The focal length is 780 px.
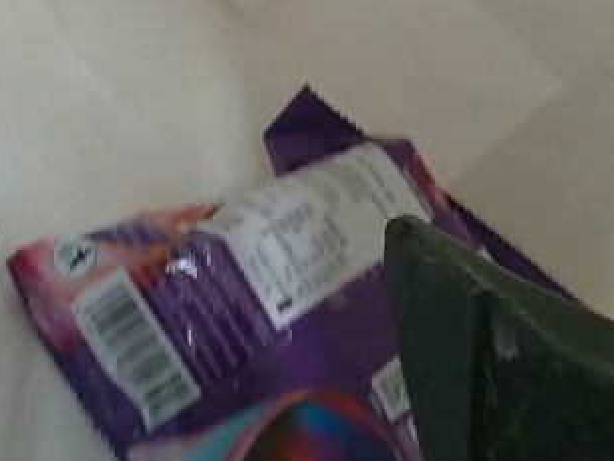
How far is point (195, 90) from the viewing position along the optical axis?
270mm

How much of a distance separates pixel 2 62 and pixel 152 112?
2.02 inches

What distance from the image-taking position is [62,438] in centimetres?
19.7

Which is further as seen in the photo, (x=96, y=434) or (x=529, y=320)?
(x=96, y=434)

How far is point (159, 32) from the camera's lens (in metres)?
0.272

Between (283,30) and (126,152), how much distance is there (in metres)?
0.093

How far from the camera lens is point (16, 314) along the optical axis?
203mm

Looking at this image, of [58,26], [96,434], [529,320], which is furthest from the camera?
[58,26]

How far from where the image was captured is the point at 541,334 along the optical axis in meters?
0.094

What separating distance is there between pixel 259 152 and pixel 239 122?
0.013m

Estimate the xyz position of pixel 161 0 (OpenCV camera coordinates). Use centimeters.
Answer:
(-5.4, -8.5, 27.9)

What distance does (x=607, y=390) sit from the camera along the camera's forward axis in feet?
0.253

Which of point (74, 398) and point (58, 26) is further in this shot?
point (58, 26)

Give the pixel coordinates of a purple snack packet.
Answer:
[281, 398]

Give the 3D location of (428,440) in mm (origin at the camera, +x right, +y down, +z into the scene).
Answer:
(19, 33, 133)

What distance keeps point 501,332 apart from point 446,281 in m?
0.021

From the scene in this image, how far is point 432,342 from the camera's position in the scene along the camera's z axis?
129 mm

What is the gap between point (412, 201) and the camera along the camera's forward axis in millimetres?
235
